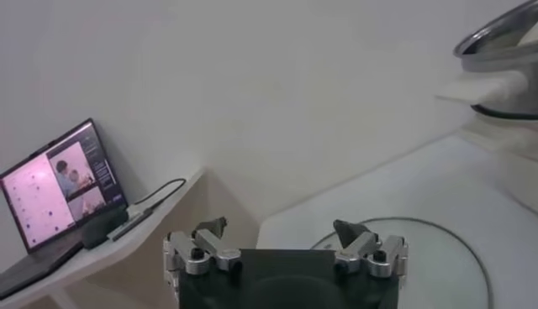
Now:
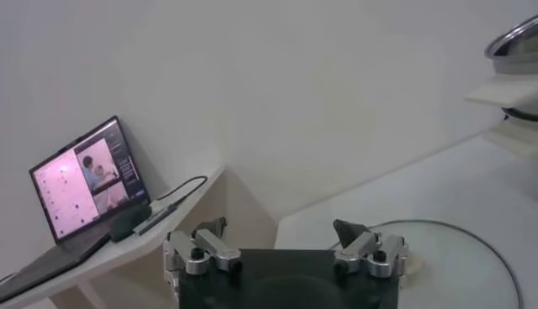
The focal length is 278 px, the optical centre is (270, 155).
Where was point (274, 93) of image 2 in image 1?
[253, 93]
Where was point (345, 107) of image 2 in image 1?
[325, 106]
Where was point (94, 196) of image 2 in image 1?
[69, 202]
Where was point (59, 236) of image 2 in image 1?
[31, 245]
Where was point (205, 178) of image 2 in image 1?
[184, 181]
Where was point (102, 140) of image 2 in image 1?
[77, 144]
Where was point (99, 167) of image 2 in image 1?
[74, 172]
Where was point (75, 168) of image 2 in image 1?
[48, 173]
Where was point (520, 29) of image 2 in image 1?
[486, 30]
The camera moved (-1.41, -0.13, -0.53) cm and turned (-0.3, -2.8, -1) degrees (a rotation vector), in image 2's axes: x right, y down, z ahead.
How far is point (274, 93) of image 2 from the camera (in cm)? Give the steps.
Match in image 1: (253, 93)
Lens distortion: small
Without the rotation = (253, 93) rotated by (0.3, 2.8, 1) degrees = (268, 91)
Parallax in x = 268 - 274 = -6 px, too small to triangulate
Estimated depth ≈ 65.3 cm
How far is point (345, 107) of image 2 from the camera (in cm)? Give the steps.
Match in image 1: (325, 106)
Lens distortion: small
Without the rotation = (325, 106) rotated by (0.3, 2.8, 1) degrees = (340, 105)
Parallax in x = 340 - 345 = -5 px, too small to triangulate
Estimated depth ≈ 63.5 cm
